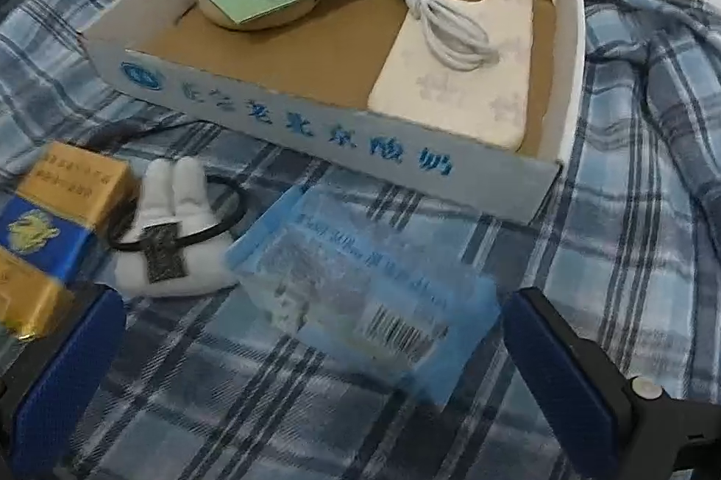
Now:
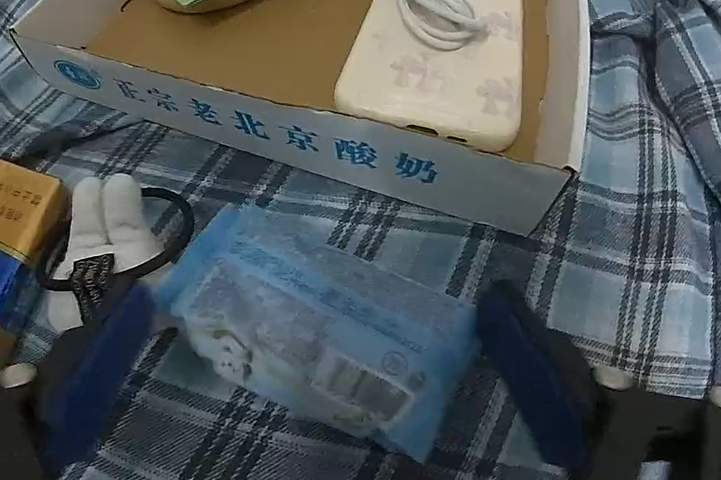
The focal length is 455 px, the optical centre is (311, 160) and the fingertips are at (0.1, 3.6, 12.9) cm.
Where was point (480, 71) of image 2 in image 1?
[492, 88]
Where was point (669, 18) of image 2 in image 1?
[661, 44]
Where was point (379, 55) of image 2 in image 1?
[406, 71]
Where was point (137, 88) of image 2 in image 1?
[199, 90]
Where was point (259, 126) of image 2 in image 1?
[306, 124]
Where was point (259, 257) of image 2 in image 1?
[319, 226]
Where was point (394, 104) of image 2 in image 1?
[419, 112]
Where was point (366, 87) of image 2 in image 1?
[395, 97]
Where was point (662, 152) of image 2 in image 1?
[649, 160]
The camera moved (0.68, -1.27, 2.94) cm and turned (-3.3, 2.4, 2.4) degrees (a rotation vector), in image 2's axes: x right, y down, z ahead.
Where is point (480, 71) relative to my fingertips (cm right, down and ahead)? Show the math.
Match in image 1: (492, 88)
Lens distortion: small
Without the rotation = (492, 88) rotated by (3.3, -2.4, -2.4) degrees = (468, 55)
Parallax in y = 55 − 71 = -16 px
Pixels from centre = 55 − 160 = -105 px
Depth = (focal length × move down − pixels from centre × move ahead) / parallax = (455 × (-1.27) − (-105) × 2.94) / (-16) = (-577.85 − (-308.7)) / (-16) = -269.15 / (-16) = 16.8 cm
Right of the camera ≈ 6.7 cm
Down from the camera ≈ -3.5 cm
Offset = (right, down, depth) − fingertips = (6.7, -3.5, 16.8) − (0.1, 3.6, 12.9) = (6.6, -7.1, 3.9) cm
Between the fingers? no
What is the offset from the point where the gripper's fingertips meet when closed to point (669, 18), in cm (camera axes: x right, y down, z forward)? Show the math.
Match in image 1: (661, 44)
Lens distortion: too large to triangulate
Depth by eye ≈ 15.6 cm
Right of the camera ≈ 16.8 cm
Down from the camera ≈ -6.7 cm
Offset = (right, down, depth) − fingertips = (16.8, -6.7, 15.6) − (0.1, 3.6, 12.9) = (16.7, -10.3, 2.7) cm
Between the fingers? no
